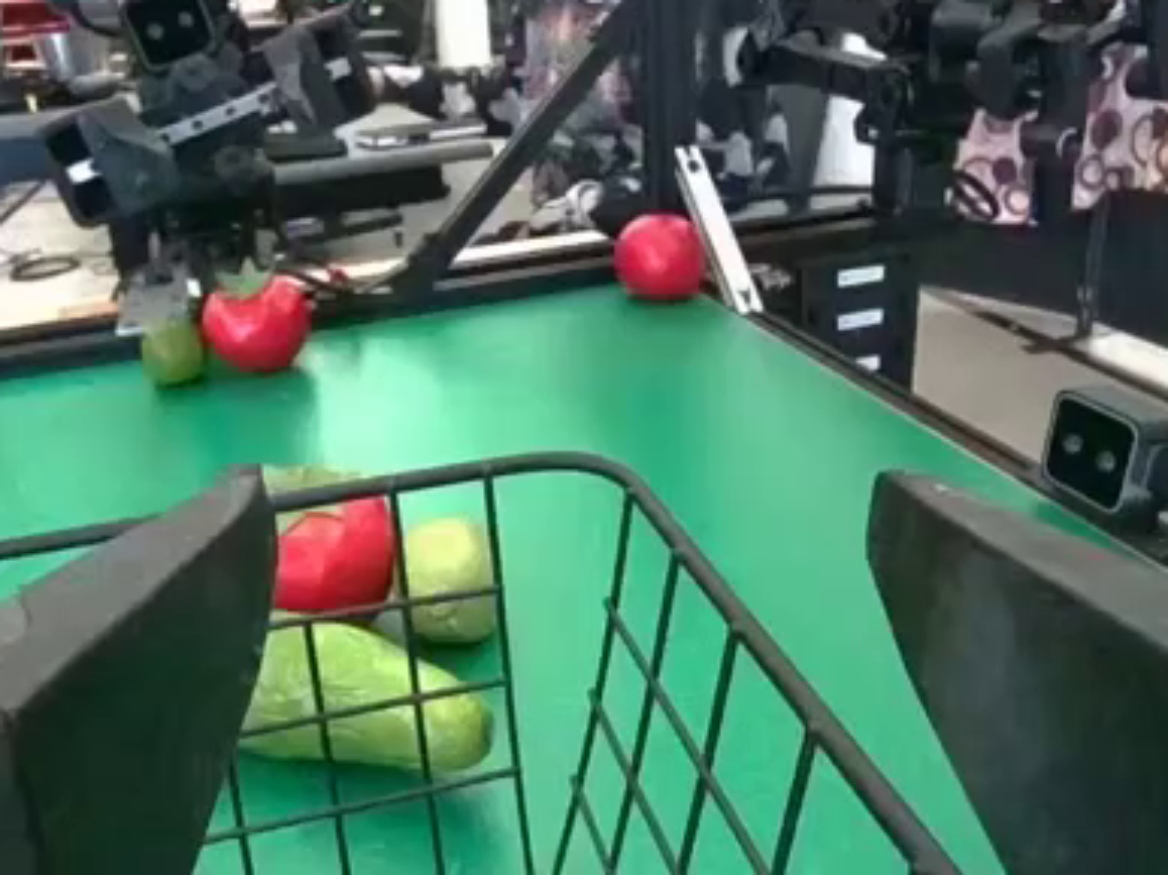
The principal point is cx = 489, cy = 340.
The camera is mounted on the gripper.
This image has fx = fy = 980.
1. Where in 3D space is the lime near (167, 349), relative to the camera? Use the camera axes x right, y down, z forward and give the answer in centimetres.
(-22.3, 0.7, 67.9)
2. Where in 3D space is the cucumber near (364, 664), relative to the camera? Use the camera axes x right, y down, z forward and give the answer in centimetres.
(-4.1, 10.7, 32.2)
